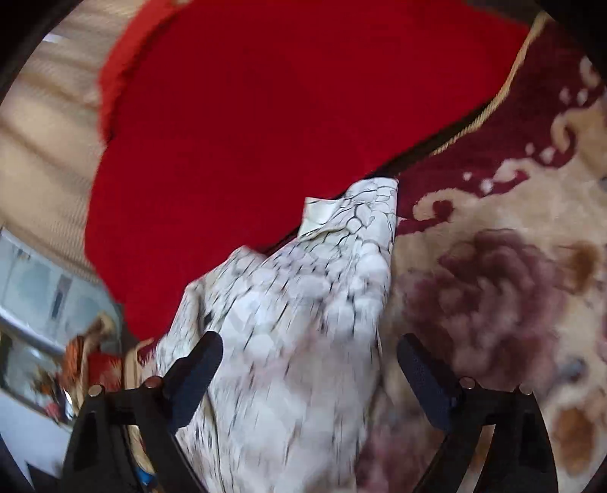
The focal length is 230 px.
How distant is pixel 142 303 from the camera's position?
0.50m

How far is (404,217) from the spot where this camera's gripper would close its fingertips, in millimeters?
108

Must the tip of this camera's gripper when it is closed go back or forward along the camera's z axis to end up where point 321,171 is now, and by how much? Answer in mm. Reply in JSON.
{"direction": "forward", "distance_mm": 99}

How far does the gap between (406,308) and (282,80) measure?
0.25 meters

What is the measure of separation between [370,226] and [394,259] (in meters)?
0.04

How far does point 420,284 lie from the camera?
0.13 m

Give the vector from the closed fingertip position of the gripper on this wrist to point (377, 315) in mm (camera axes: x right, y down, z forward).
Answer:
(41, -7, 5)

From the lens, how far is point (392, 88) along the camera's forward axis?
0.17 metres

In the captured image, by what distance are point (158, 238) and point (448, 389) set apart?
47.1 cm

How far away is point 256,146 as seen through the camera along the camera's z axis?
0.785ft

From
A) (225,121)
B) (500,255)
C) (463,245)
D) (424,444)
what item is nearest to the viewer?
(424,444)

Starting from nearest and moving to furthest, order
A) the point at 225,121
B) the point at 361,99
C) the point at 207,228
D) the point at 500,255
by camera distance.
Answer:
1. the point at 500,255
2. the point at 361,99
3. the point at 225,121
4. the point at 207,228

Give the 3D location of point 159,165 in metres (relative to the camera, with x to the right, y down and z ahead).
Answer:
(-0.244, -0.167, 0.299)

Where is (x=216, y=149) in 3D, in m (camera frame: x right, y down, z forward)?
(-0.119, -0.153, 0.259)

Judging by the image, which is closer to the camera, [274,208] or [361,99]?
[361,99]

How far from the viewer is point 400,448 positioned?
8.6cm

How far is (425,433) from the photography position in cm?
8.3

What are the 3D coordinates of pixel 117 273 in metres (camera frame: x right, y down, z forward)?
(-0.543, 0.022, 0.497)

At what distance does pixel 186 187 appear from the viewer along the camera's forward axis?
1.000ft

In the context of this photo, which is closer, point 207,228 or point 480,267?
point 480,267

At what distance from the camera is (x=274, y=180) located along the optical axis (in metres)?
0.25

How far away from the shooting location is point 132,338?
66.3 cm

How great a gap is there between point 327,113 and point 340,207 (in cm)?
10.0

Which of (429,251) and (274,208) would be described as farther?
(274,208)

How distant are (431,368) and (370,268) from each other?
86 millimetres

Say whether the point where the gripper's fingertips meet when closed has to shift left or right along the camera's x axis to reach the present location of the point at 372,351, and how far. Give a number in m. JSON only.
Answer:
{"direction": "right", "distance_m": 0.037}

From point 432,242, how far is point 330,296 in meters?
0.08
